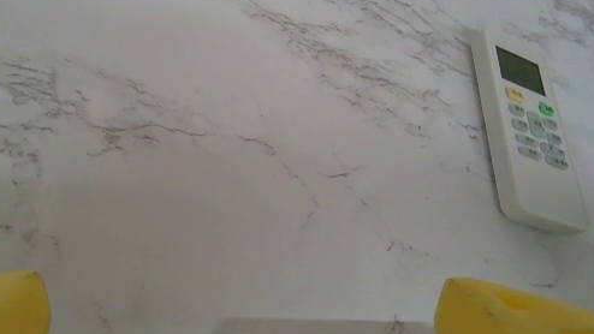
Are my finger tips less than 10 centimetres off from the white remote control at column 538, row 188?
No.
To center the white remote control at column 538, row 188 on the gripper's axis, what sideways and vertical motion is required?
Right by 15.7 centimetres / down by 6.7 centimetres.
